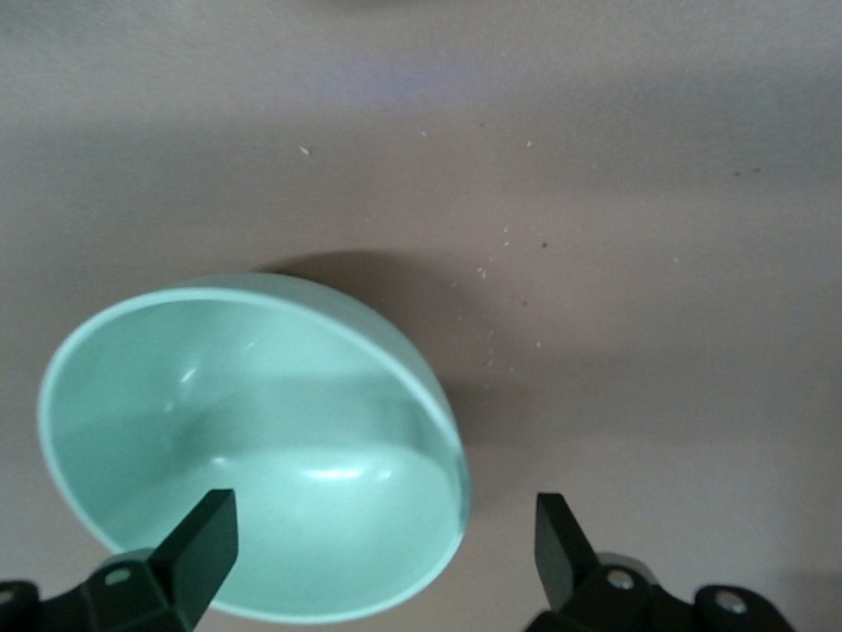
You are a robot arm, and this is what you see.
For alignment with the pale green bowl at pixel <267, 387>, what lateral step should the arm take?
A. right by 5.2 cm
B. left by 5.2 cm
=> B. left by 5.2 cm
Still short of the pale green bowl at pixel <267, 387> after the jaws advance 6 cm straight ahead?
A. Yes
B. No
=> B. No
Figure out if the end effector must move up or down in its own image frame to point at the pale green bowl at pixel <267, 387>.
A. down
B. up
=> B. up
